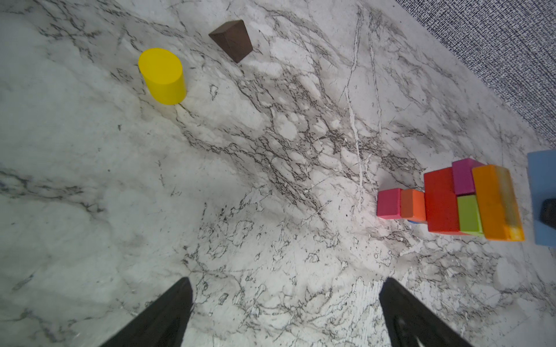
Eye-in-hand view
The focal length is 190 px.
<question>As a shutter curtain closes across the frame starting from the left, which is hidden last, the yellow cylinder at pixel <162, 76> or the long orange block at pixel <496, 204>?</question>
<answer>the long orange block</answer>
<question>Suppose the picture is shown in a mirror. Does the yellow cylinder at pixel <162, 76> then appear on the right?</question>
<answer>yes</answer>
